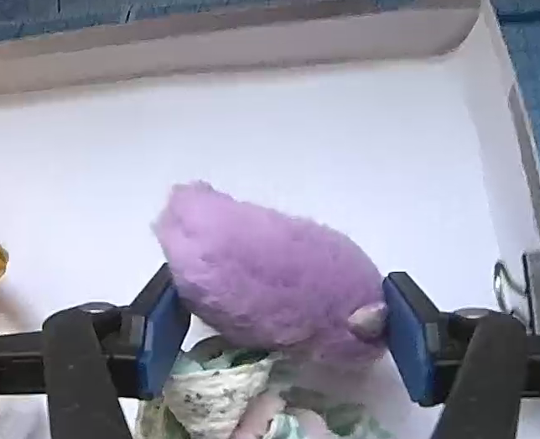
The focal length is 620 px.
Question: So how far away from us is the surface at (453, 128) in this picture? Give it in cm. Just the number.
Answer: 23.3

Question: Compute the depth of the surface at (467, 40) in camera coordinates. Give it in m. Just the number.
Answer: 0.241

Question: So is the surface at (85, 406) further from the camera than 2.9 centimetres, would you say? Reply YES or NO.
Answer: YES

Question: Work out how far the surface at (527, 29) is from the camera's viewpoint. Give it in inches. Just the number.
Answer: 10.0

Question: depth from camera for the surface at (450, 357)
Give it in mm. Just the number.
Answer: 97

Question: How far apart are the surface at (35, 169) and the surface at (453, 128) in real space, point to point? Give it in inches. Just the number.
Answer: 7.0

